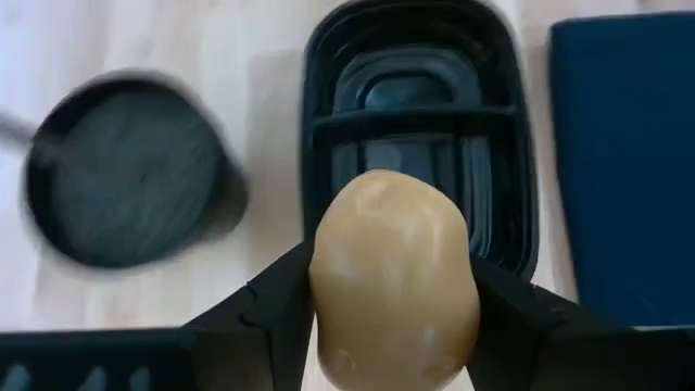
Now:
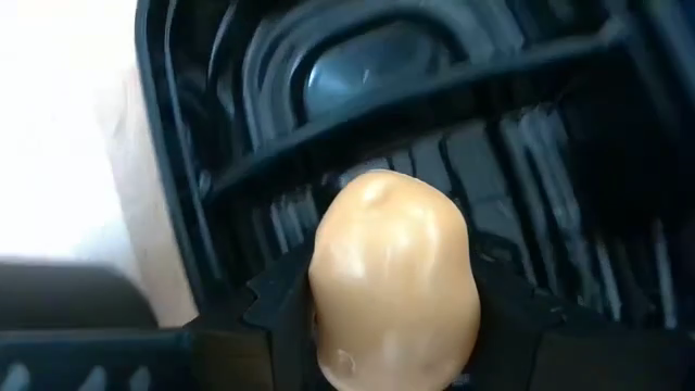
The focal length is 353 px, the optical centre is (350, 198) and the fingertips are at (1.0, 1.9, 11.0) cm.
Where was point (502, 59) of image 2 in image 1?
[469, 106]
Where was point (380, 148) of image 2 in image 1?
[398, 134]
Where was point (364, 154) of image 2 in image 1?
[388, 135]
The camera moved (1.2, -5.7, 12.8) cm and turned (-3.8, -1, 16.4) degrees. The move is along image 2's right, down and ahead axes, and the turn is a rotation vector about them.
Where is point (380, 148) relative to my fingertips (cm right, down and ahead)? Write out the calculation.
Same point in image 1: (398, 134)
Lens distortion: small
With the camera's turn undone = (398, 134) rotated by (3.8, 1, -16.4) degrees = (381, 98)
Shift in y = 98 − 148 = -50 px
Pixels from centre = 98 − 198 = -100 px
Depth = (focal length × move down − pixels from centre × move ahead) ÷ shift = (353 × (-5.7) − (-100) × 12.8) ÷ (-50) = (-2012.1 − (-1280)) ÷ (-50) = -732.1 ÷ (-50) = 14.6 cm
Right of the camera = (x − centre x) × depth ÷ focal length = (380 − 350) × 14.6 ÷ 353 = 1.2 cm
Down from the camera = (y − centre y) × depth ÷ focal length = (148 − 198) × 14.6 ÷ 353 = -2.1 cm
From the fingertips = (right, down, depth) − fingertips = (1.2, -2.1, 14.6) − (1.0, 1.9, 11.0) = (0.2, -4.0, 3.6) cm
Is that point where the fingertips would close? no
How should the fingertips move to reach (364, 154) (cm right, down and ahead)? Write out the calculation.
Same point in image 1: (388, 135)
Lens distortion: small
With the camera's turn undone = (388, 135) rotated by (3.8, 1, -16.4) degrees = (372, 101)
Shift in y = 101 − 154 = -53 px
Pixels from centre = 101 − 198 = -97 px
Depth = (focal length × move down − pixels from centre × move ahead) ÷ shift = (353 × (-5.7) − (-97) × 12.8) ÷ (-53) = (-2012.1 − (-1241.6)) ÷ (-53) = -770.5 ÷ (-53) = 14.5 cm
Right of the camera = (x − centre x) × depth ÷ focal length = (364 − 350) × 14.5 ÷ 353 = 0.6 cm
Down from the camera = (y − centre y) × depth ÷ focal length = (154 − 198) × 14.5 ÷ 353 = -1.8 cm
From the fingertips = (right, down, depth) − fingertips = (0.6, -1.8, 14.5) − (1.0, 1.9, 11.0) = (-0.4, -3.7, 3.5) cm
Is that point where the fingertips would close? no
